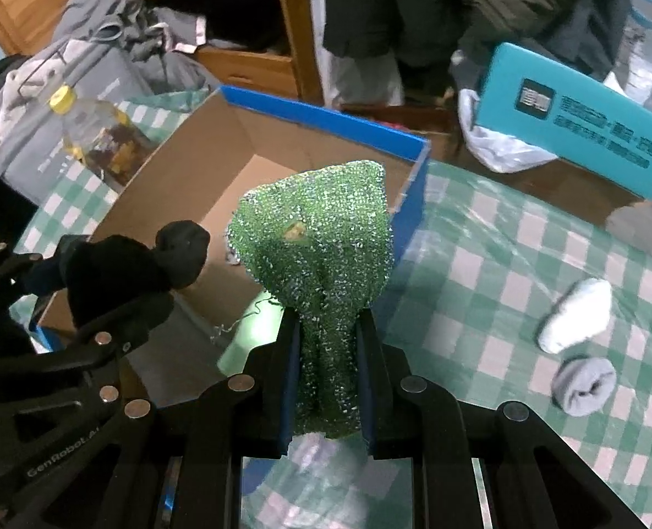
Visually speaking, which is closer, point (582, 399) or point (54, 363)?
point (54, 363)

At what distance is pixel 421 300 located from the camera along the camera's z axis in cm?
29.5

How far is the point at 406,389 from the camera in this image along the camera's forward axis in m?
0.078

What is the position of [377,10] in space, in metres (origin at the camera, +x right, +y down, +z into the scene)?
(0.079, -0.388, 0.411)

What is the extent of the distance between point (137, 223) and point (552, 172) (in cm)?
57.3

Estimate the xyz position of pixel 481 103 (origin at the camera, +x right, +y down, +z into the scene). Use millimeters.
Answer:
(224, -226, 408)

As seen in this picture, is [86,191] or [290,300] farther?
[86,191]

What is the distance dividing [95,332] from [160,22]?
1008 millimetres

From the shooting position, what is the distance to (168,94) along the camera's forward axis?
1.811 feet

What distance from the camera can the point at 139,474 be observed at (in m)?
0.051

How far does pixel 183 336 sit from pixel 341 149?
21.2 cm

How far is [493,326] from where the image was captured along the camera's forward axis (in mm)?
285

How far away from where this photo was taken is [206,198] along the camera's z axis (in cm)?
36.0

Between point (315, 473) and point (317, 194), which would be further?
point (315, 473)

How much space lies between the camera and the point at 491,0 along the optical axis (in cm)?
30.1

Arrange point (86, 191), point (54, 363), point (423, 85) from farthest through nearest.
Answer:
point (423, 85) → point (86, 191) → point (54, 363)

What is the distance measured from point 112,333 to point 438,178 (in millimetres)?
320

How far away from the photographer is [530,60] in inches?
12.81

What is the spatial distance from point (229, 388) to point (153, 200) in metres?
0.279

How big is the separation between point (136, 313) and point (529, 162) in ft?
1.646

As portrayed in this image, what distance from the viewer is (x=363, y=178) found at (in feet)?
0.433

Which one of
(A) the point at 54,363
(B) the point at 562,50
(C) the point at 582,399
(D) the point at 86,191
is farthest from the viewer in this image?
(D) the point at 86,191

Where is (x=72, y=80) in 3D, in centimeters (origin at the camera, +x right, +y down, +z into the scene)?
(-44.9, -31.0, 40.4)
